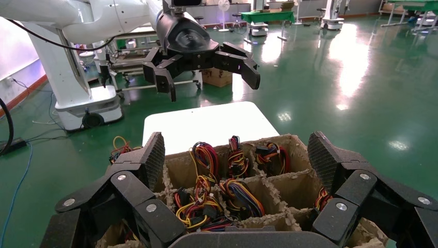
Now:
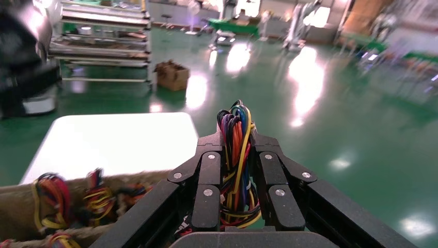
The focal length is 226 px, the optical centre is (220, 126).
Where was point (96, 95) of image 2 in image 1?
[152, 100]
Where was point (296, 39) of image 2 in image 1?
[335, 16]
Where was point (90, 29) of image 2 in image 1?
[134, 42]
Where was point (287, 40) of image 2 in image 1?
[325, 18]
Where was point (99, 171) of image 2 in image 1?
[236, 137]
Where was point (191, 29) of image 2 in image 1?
[223, 26]
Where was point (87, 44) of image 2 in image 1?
[139, 55]
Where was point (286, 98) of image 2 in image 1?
[333, 79]
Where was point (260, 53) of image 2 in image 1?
[295, 38]
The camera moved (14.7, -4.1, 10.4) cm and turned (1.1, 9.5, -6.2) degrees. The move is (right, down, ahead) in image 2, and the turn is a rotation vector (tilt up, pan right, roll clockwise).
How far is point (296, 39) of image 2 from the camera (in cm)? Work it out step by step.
Match in image 1: (335, 16)
Lens distortion: small
With the camera's turn undone = (335, 16) rotated by (-1.1, -9.5, 6.2) degrees = (300, 39)
Shift in x = 300 - 296 = 4 px, too small to triangulate
Depth ≈ 676.1 cm
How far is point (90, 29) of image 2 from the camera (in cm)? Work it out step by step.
Match in image 1: (134, 42)
Lens distortion: small
With the camera's turn undone = (134, 42) rotated by (-1.1, -9.5, 6.2) degrees = (99, 29)
Shift in x = 99 - 90 = 9 px, too small to triangulate
Depth ≈ 401.3 cm
